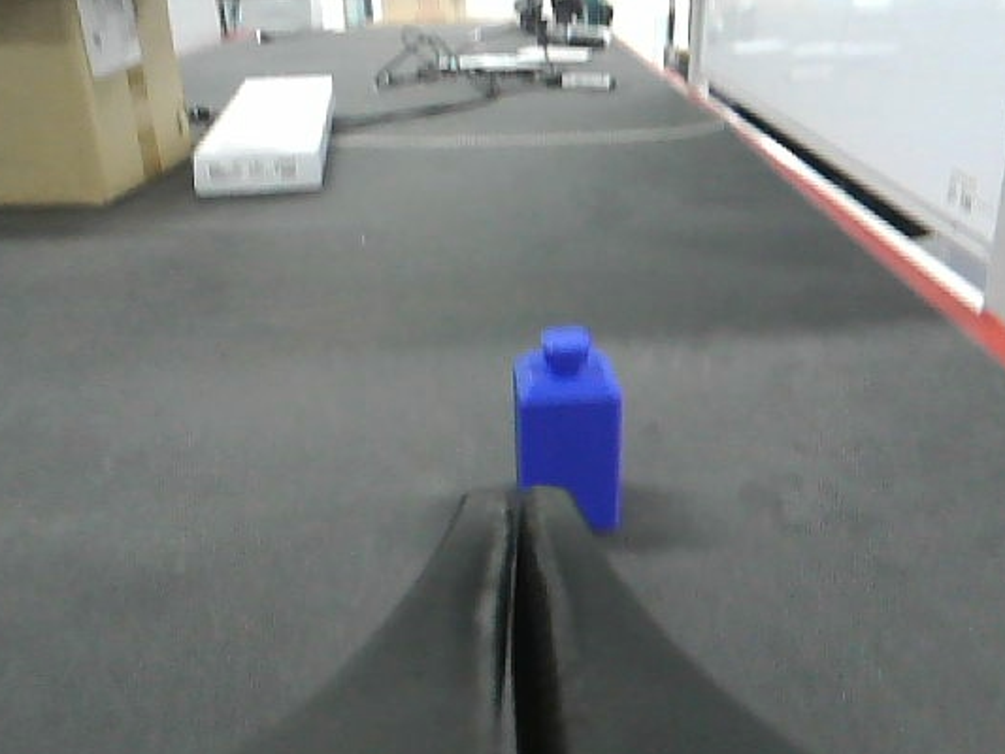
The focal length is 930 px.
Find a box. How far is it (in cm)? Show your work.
Pixel: (266, 144)
Endpoints: (208, 135), (329, 135)
Apparent size = 329 - 208 = 121 px
Real size ~ 15.0 cm
Distance from the camera = focal length * real size / apparent size = 930 * 15.0 / 121 = 115.3 cm
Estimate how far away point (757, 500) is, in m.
0.47
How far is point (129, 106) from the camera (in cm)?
107.8
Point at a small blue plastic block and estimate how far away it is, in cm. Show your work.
Pixel: (564, 383)
Endpoints: (515, 428), (619, 428)
Apparent size = 619 - 515 = 104 px
Real size ~ 4.7 cm
Distance from the camera = focal length * real size / apparent size = 930 * 4.7 / 104 = 42.0 cm
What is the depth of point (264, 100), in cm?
137.6
